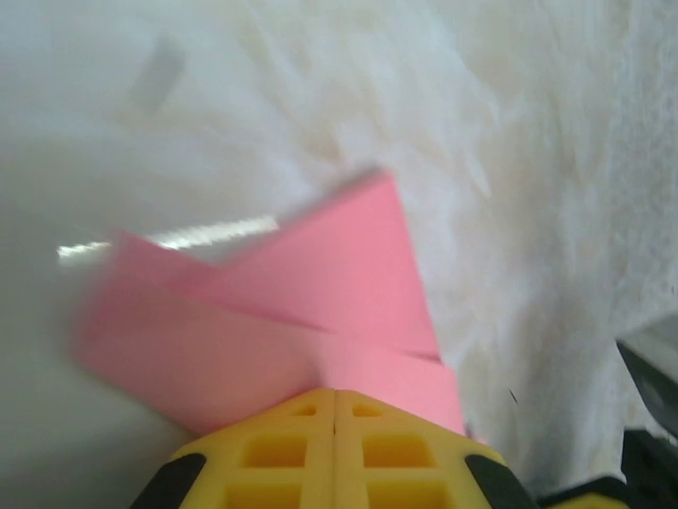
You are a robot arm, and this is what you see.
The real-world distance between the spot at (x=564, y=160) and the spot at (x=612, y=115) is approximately 0.080 meters.
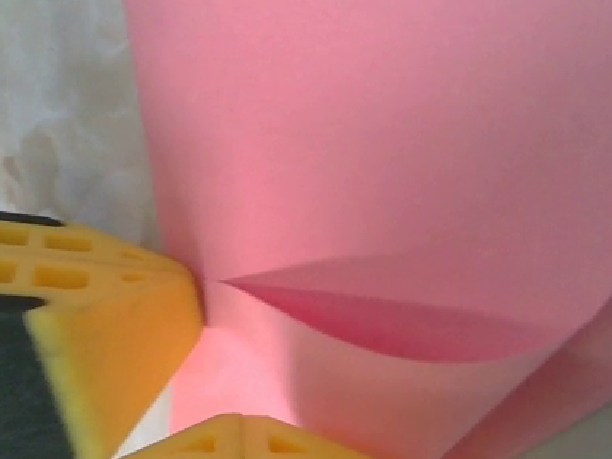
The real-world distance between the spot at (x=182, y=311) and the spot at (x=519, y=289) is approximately 0.065 meters.
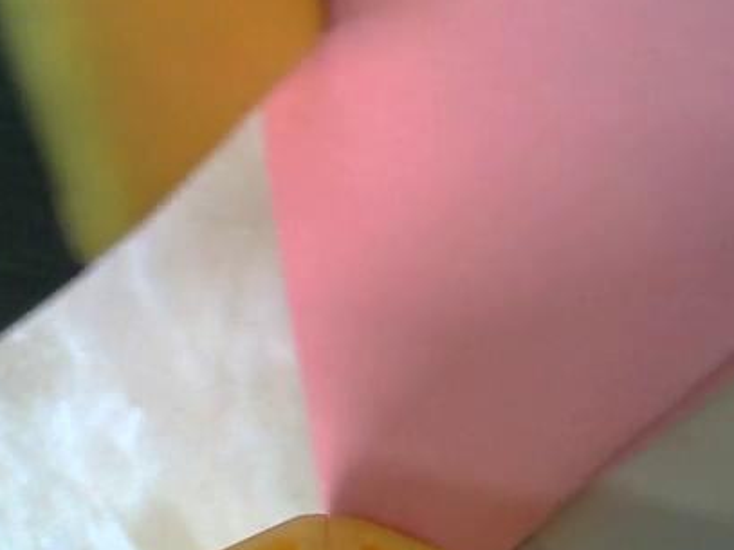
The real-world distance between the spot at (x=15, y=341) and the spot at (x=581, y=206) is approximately 0.144 meters.
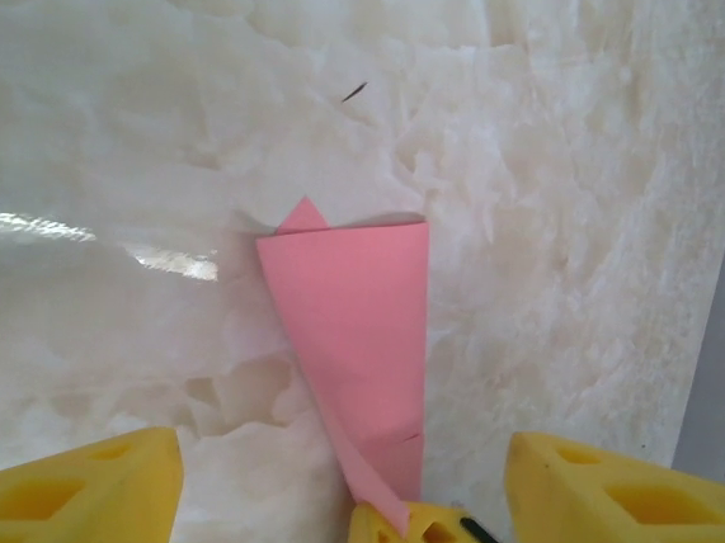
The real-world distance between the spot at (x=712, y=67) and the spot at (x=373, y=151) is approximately 0.412 meters.
